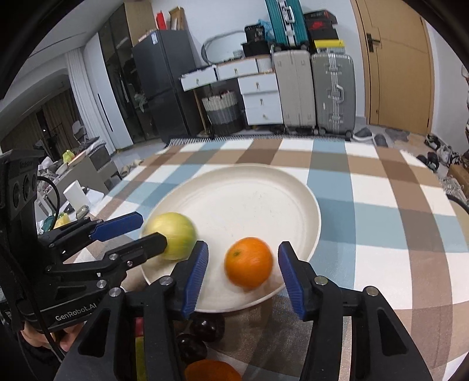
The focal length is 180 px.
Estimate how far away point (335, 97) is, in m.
1.21
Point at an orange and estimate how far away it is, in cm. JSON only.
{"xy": [248, 259], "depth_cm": 11.9}
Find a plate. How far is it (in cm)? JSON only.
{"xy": [230, 204], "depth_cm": 23.2}
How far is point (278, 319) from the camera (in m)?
0.12
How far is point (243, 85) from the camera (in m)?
1.48
